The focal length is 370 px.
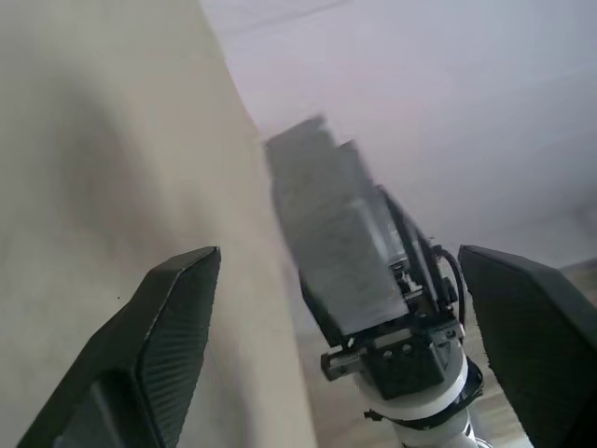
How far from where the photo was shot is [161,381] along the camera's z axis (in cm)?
6.6

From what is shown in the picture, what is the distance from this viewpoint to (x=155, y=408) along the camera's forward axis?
6.3cm

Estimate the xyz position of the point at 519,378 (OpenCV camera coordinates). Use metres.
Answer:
(0.045, 0.032, 0.075)

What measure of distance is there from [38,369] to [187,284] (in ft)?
0.294

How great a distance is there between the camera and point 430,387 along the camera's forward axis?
7.51 inches

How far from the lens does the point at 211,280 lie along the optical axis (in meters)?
0.099

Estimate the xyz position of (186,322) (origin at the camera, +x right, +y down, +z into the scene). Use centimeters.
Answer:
(-2.4, 2.0, 7.8)

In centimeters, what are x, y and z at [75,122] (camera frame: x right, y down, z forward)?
(-11.5, -5.3, 18.9)

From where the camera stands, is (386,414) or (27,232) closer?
(27,232)

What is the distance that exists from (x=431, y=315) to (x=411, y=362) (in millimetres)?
26

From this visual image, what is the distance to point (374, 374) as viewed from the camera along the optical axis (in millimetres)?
190

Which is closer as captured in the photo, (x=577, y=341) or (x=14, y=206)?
(x=577, y=341)

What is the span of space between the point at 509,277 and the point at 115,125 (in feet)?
0.753

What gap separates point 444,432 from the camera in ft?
0.672

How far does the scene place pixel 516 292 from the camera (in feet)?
0.248

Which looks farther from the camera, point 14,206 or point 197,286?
point 14,206

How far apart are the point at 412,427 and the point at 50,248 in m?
0.204

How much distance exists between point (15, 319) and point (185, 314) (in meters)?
0.087

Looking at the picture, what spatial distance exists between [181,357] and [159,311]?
1.7cm

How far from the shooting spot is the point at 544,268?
7.9 cm

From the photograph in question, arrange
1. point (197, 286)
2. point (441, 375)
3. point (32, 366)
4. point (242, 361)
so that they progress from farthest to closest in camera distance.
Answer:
point (242, 361)
point (441, 375)
point (32, 366)
point (197, 286)

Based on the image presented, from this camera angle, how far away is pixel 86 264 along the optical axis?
16.5 centimetres

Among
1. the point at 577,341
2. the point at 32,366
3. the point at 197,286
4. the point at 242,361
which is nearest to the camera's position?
the point at 577,341
